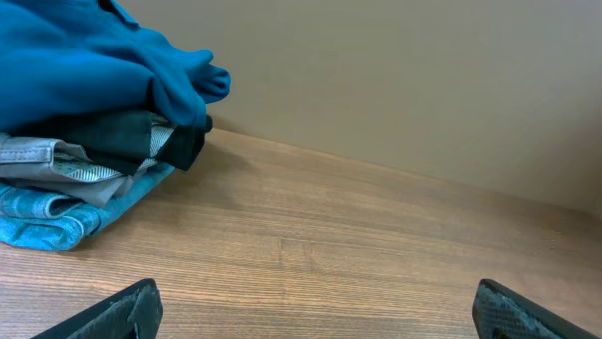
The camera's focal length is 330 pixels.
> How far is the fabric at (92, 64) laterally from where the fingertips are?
Close to 191 millimetres left.
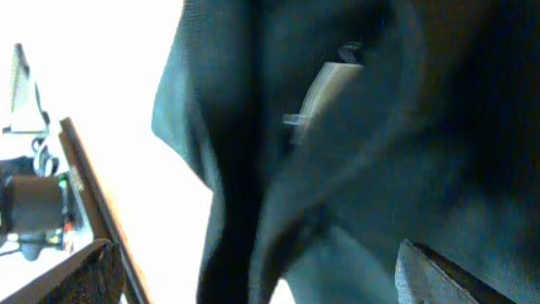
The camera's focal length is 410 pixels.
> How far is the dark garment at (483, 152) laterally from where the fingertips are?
Close to 75 millimetres right.
